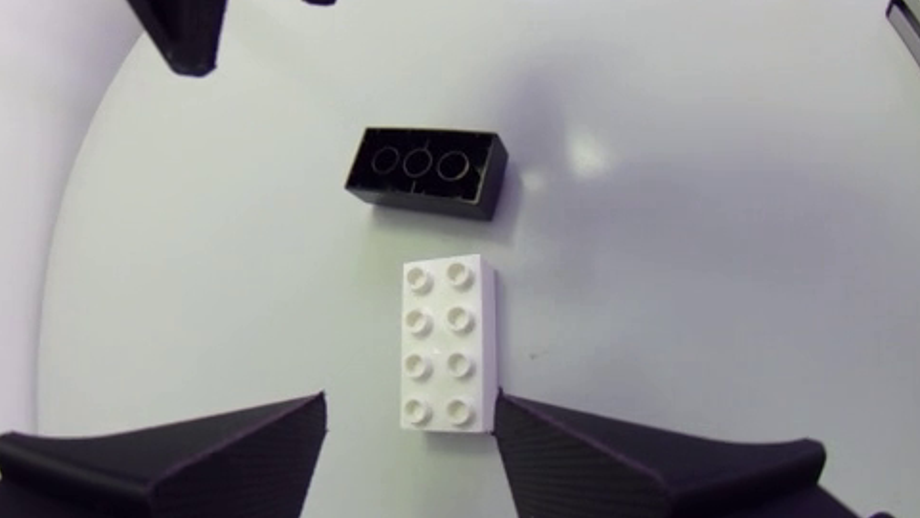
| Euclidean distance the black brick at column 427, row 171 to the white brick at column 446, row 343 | 69 millimetres |
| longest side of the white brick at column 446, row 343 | 67 millimetres |
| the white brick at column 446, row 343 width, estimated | 37 millimetres |
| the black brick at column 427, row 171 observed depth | 171 millimetres |
